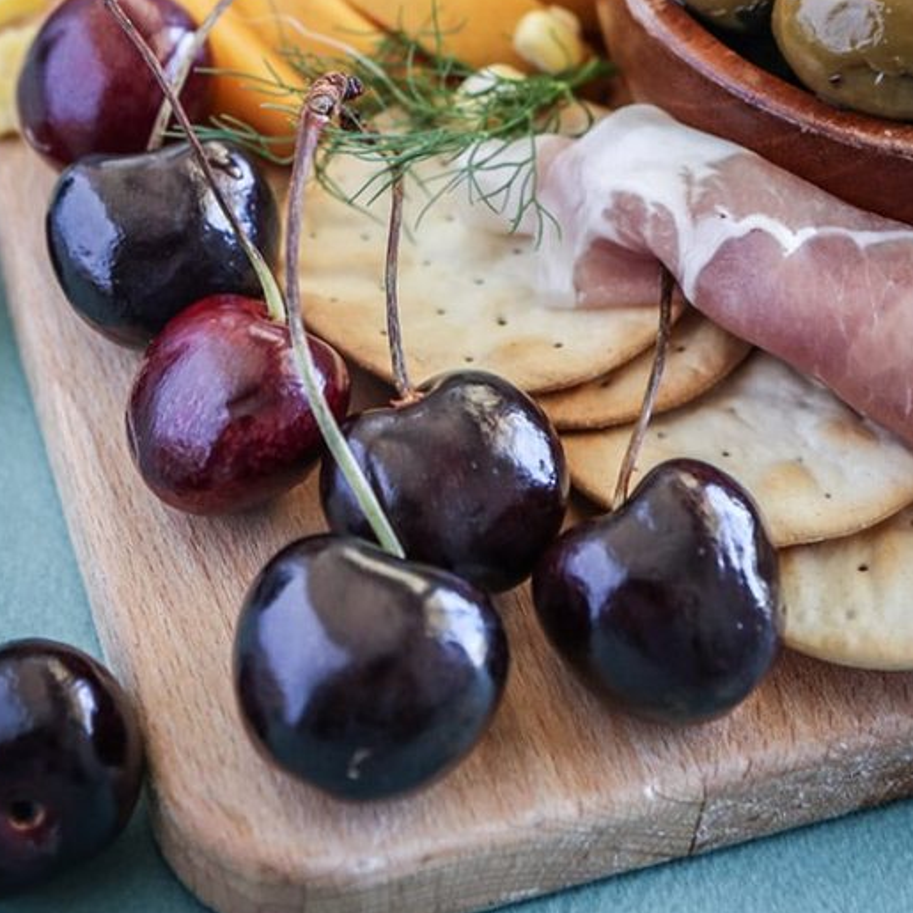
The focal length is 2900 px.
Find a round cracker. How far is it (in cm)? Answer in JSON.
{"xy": [772, 454], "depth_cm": 31.7}
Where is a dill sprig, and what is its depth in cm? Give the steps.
Pixel: (431, 119)
Opposite edges: (224, 116), (587, 123)
Size in pixels = √((587 − 224)² + (123 − 116)²) = 363 px
True size ≈ 4.4 cm
Depth = focal length × true size ÷ size in pixels = 2900 × 4.4 ÷ 363 = 35.2 cm
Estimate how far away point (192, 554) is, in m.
0.317
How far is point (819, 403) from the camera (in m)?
0.323
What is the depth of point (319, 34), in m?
0.368
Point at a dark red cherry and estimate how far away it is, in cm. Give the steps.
Pixel: (366, 667)
Opposite edges: (238, 626), (493, 710)
Size in pixels = √((493 − 238)² + (710 − 626)²) = 268 px
True size ≈ 2.6 cm
Depth = focal length × true size ÷ size in pixels = 2900 × 2.6 ÷ 268 = 28.1 cm
